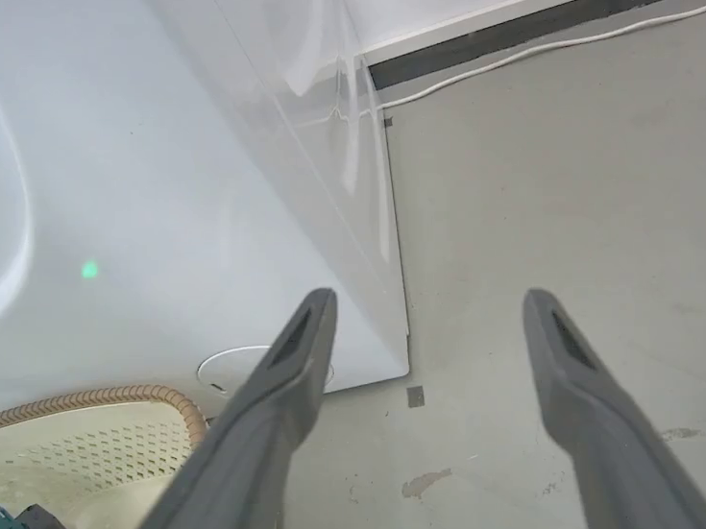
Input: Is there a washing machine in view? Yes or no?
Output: yes
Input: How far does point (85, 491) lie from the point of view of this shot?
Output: 50.1 cm
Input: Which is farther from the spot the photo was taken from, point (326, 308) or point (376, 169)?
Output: point (376, 169)
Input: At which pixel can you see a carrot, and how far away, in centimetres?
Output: not in the image
